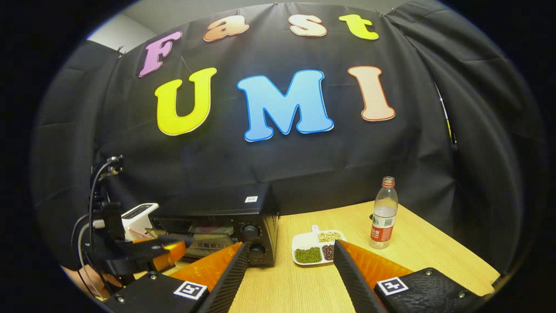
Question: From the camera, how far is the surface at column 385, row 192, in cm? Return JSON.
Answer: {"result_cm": 31.6}

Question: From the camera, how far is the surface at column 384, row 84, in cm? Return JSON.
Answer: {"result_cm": 55.4}

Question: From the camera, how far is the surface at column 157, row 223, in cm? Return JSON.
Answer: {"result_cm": 33.9}

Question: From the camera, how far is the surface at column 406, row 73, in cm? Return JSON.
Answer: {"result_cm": 53.6}

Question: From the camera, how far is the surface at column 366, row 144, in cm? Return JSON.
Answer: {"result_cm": 58.5}

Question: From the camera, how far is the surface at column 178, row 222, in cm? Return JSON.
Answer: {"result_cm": 33.5}

